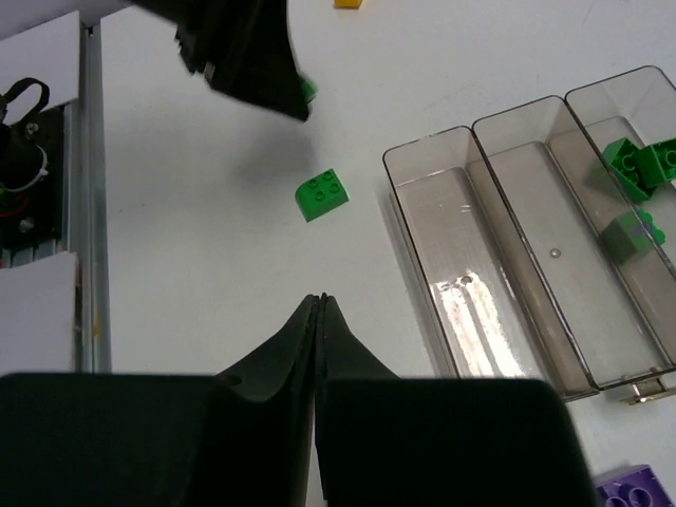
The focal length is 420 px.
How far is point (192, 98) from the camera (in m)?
0.514
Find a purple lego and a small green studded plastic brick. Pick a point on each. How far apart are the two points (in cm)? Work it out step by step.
Purple lego: at (635, 486), depth ≈ 26.8 cm
Small green studded plastic brick: at (322, 192), depth ≈ 39.8 cm
Gap in the image plane ≈ 29.8 cm
Depth gap = 39.8 − 26.8 = 13.0 cm
Total distance = √(gap in the image plane² + depth gap²) = √(29.8² + 13.0²) = 32.5 cm
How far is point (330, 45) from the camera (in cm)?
49.8
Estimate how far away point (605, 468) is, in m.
0.291
